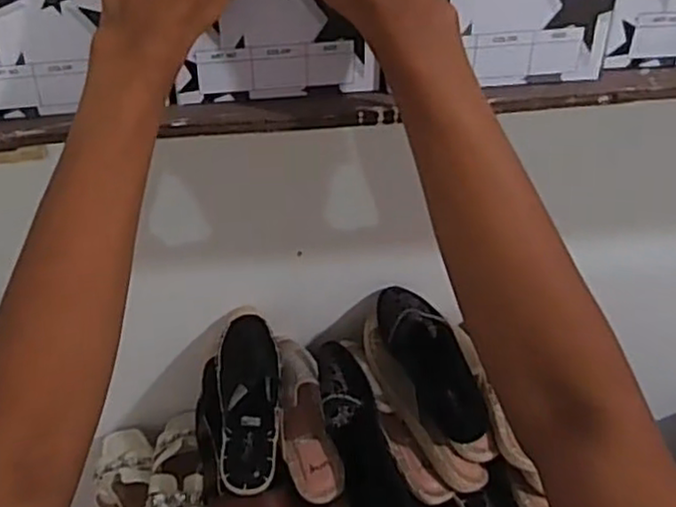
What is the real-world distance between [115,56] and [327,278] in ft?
2.02

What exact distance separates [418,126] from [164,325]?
62.9cm

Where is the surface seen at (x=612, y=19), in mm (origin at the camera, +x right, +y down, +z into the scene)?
(184, -159, 502)

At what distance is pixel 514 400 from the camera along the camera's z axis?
0.42 metres

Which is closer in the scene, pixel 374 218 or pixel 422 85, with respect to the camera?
pixel 422 85

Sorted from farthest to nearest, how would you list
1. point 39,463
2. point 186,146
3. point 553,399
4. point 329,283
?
1. point 329,283
2. point 186,146
3. point 553,399
4. point 39,463

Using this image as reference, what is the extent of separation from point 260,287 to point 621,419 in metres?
0.65

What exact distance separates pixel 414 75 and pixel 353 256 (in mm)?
537

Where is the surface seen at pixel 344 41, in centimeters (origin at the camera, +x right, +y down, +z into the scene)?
(0.3, -14.7, 48.5)

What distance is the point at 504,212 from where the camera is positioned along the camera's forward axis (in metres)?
0.42

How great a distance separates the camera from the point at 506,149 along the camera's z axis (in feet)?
1.40

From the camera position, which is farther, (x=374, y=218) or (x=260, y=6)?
(x=374, y=218)

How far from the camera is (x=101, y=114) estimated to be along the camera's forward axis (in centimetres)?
38.0

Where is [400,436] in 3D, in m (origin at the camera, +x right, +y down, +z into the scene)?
(0.074, 0.229, 0.886)

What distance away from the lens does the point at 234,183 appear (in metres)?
0.89

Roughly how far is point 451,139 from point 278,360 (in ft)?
1.94

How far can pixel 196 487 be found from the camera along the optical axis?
0.95 m

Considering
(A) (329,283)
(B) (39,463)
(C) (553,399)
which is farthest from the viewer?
(A) (329,283)

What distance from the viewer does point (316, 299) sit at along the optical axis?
98.9cm

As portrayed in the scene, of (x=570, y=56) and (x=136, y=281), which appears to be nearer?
(x=570, y=56)

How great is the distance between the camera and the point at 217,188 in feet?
2.91

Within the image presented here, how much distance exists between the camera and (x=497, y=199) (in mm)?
421

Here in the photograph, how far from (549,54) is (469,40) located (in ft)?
0.19
